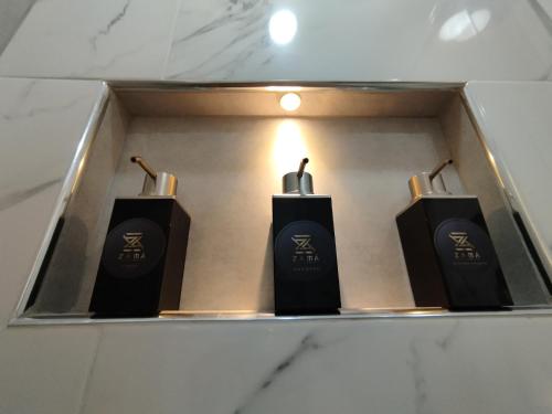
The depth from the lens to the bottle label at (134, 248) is 38.4 cm.
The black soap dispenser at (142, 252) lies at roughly 38.2 cm from the camera.
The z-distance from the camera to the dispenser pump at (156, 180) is 43.3 cm.
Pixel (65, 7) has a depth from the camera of 53.4 cm.
